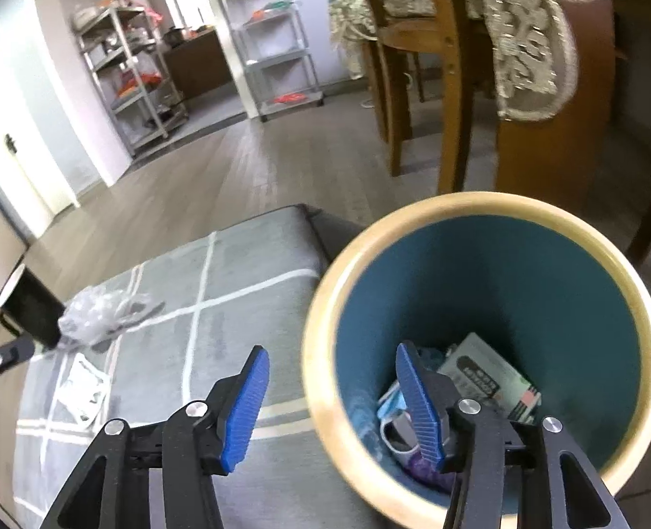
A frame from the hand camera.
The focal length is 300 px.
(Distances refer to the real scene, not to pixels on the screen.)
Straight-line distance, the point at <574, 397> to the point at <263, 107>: 65.0 in.
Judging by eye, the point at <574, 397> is 7.2 in from the camera.
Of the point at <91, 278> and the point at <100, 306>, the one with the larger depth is the point at <91, 278>.
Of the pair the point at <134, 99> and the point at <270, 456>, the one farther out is the point at <134, 99>.
